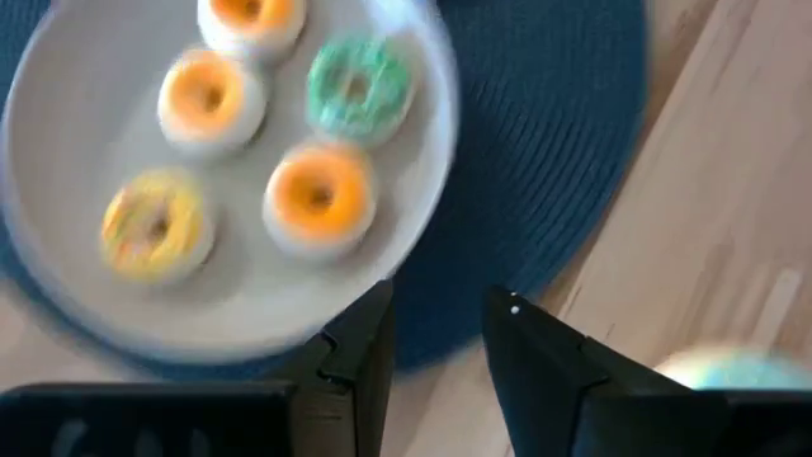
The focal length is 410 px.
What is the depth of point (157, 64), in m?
0.21
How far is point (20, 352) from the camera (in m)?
0.20
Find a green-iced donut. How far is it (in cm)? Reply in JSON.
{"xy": [359, 78], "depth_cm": 18.2}
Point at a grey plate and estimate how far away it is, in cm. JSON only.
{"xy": [83, 139], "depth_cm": 19.8}
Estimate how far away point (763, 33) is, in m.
0.20
